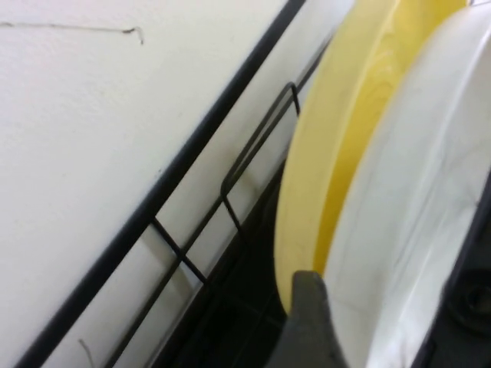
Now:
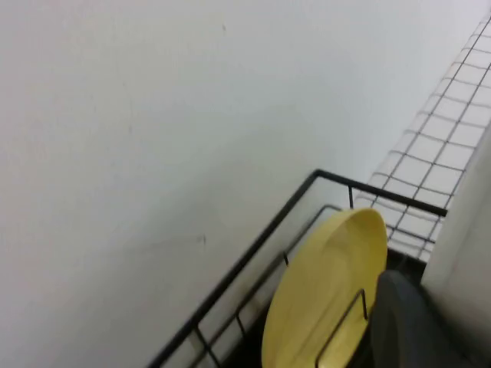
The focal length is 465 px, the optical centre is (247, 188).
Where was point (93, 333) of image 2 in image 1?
out of view
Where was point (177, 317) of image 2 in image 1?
[111, 202]
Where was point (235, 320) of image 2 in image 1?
[221, 206]
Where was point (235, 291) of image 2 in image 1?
[217, 158]
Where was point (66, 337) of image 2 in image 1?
out of view
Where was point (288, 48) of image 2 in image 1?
out of view
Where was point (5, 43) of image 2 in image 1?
out of view
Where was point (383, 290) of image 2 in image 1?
on the gripper
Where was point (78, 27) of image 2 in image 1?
out of view
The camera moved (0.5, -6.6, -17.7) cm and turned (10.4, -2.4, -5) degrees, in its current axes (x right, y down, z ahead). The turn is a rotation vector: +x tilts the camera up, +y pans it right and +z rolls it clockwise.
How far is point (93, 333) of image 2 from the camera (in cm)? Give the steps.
In image 1: out of view, so can't triangulate
Depth by eye ≈ 31.0 cm
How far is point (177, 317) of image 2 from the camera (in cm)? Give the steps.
In image 1: (111, 202)
Lens distortion: small
Corrected for the turn = (111, 202) rotated by (-10.4, 2.4, 5) degrees = (125, 276)
Disparity in x = 125 - 177 = -52 px
Pixels from centre = 125 - 247 = -122 px
Depth = (focal length × move right - pixels from centre × move ahead) / disparity = (465 × 0.5 - (-122) × (-17.7)) / (-52) = (232.5 - 2159.4) / (-52) = -1926.9 / (-52) = 37.1 cm
